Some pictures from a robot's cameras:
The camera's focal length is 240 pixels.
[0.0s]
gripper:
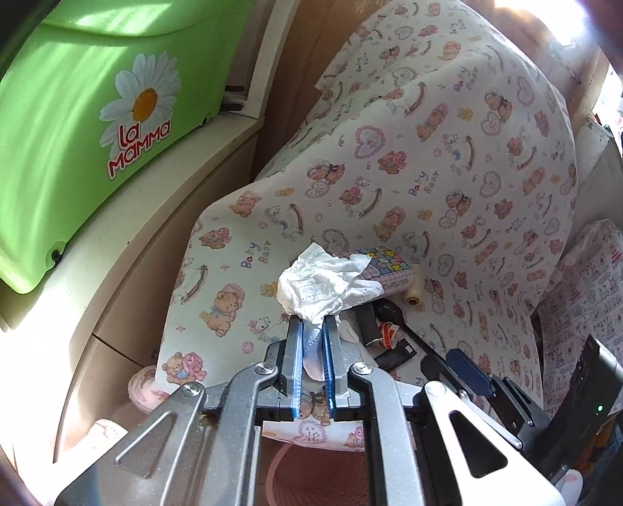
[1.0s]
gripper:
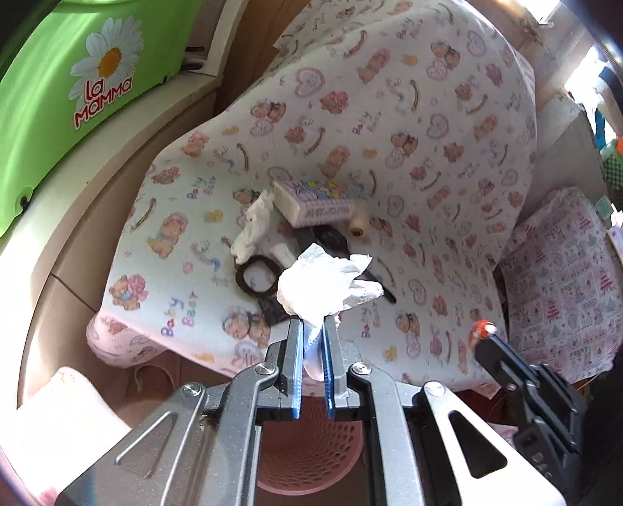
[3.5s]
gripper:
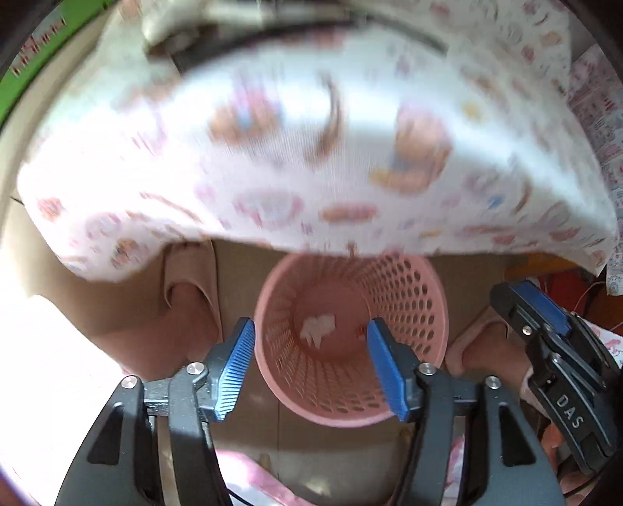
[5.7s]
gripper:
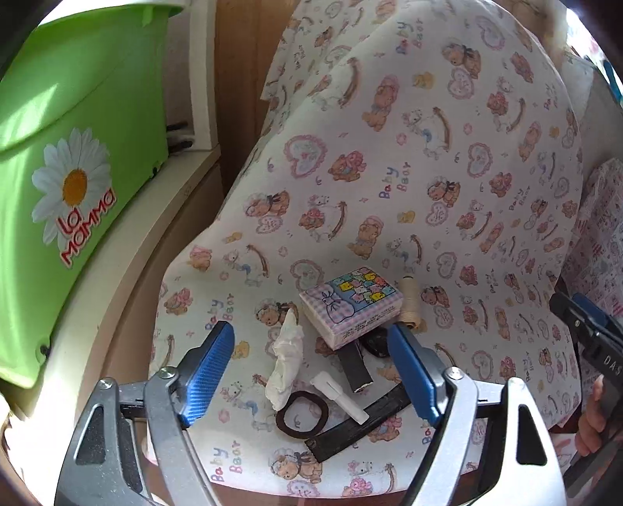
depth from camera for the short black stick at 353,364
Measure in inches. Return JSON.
{"value_in": 6.7}

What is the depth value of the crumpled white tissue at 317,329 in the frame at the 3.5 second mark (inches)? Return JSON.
{"value_in": 18.0}

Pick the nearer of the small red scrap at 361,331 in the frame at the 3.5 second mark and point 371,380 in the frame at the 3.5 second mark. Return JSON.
{"value": "point 371,380 in the frame at the 3.5 second mark"}

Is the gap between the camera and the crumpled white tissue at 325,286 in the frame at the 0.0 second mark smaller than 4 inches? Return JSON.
{"value": false}

